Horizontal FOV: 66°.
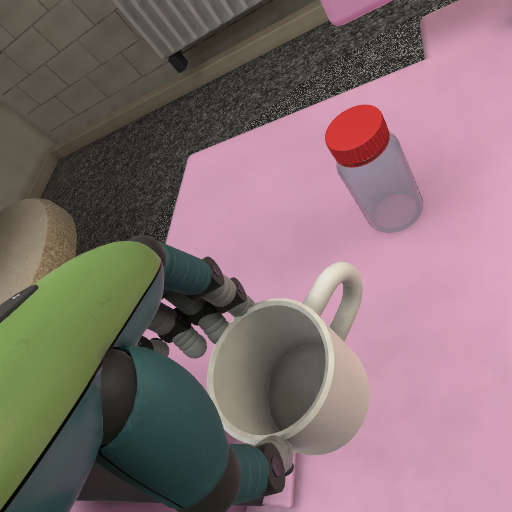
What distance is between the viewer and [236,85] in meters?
2.338

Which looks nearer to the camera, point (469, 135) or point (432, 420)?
point (432, 420)

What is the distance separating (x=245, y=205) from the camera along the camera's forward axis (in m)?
0.571

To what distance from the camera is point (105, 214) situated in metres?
2.457

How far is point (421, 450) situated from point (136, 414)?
29.7cm

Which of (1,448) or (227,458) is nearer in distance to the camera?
(1,448)

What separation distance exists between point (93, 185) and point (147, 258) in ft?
9.518

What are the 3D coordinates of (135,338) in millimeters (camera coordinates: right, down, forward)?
(-33, 22, 107)

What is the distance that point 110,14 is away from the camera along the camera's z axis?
2.279m

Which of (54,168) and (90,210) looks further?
(54,168)

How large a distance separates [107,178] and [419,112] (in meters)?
2.551

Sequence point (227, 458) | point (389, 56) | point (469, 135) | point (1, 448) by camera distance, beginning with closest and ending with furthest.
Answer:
1. point (1, 448)
2. point (227, 458)
3. point (469, 135)
4. point (389, 56)

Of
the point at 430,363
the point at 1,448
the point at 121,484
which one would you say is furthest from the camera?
the point at 430,363

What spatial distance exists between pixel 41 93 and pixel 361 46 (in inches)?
96.17

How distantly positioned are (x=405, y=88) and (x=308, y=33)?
1955mm

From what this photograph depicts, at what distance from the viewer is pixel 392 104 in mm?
508

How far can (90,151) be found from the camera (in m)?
3.101

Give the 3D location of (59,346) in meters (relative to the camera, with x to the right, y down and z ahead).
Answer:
(-0.041, 0.019, 0.083)

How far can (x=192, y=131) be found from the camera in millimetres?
2360

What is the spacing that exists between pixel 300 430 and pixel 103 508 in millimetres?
165

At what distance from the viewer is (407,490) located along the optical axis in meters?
0.304

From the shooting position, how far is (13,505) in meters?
0.063

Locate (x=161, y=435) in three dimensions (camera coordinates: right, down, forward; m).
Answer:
(-0.022, 0.042, 0.093)
